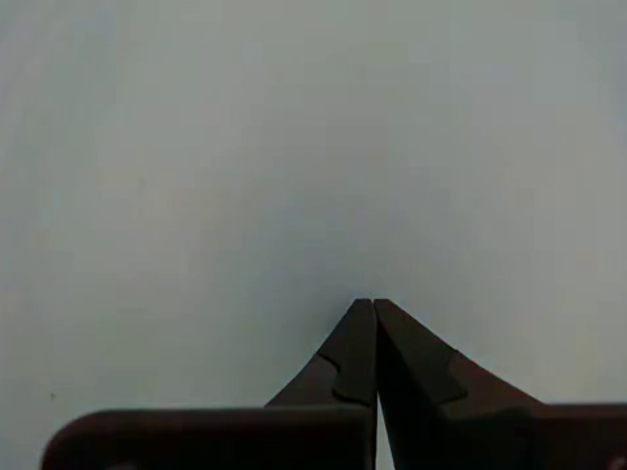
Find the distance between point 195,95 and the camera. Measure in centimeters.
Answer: Around 10.4 centimeters.
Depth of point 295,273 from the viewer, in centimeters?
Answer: It's about 10.8 centimeters away.
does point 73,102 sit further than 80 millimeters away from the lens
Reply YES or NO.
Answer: YES
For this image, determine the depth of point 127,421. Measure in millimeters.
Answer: About 36 millimeters from the camera.
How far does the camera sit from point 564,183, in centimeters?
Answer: I'd say 11.9 centimeters.
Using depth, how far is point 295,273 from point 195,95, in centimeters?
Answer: They're about 5.0 centimeters apart.
